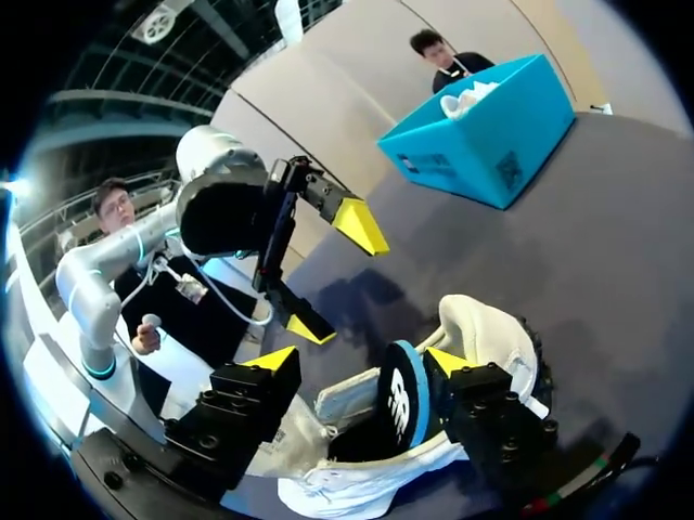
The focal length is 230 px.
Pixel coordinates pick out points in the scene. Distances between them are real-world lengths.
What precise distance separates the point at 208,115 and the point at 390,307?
697.7cm

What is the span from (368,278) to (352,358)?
157 mm

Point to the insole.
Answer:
(400,406)

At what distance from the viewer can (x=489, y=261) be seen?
0.240 meters

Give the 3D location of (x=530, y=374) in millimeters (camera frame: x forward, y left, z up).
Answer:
(89, -92, -59)

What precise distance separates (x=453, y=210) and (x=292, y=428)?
0.370 meters

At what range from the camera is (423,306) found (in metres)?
0.278

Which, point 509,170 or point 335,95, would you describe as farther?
point 335,95

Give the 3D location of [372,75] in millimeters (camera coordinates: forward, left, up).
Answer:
(1242, -76, 1403)

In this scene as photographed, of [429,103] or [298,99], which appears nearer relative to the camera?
[429,103]

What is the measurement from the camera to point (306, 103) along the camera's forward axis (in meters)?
1.237

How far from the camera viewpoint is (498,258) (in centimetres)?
23.2

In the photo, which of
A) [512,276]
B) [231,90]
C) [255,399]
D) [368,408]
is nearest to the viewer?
[255,399]

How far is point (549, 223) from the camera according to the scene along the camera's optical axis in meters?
0.195

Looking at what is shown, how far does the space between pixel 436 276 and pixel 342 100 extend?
158.1 centimetres

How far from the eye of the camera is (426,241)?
0.360 m

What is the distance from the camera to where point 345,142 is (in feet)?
4.656

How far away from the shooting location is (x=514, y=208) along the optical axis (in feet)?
0.824
